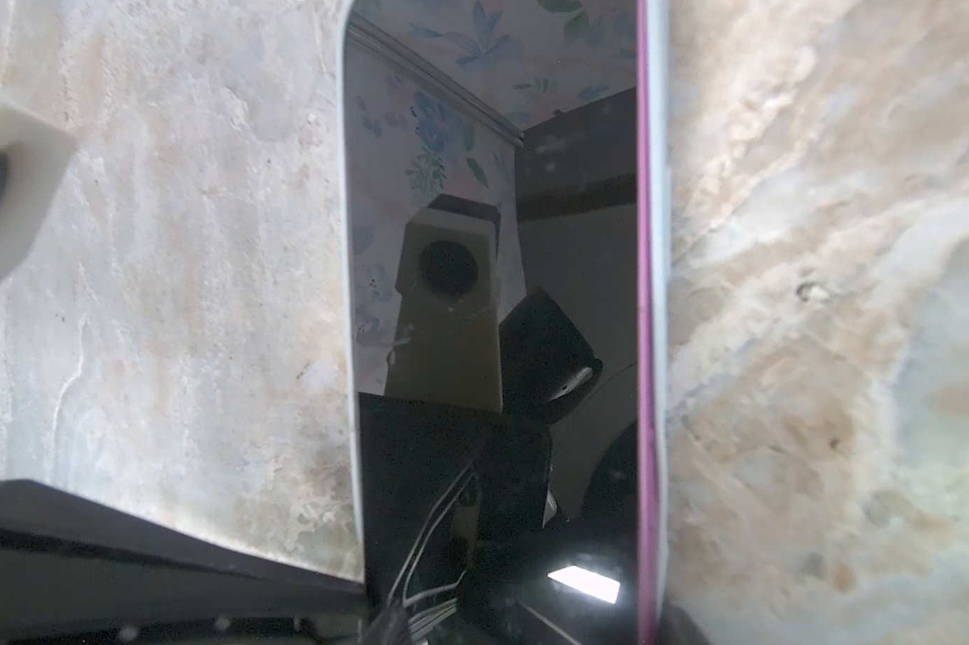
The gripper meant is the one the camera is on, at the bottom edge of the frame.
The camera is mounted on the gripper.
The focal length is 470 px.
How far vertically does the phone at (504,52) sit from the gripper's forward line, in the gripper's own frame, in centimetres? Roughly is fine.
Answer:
up by 10 centimetres
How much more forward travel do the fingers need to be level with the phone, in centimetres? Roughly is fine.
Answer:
5 centimetres
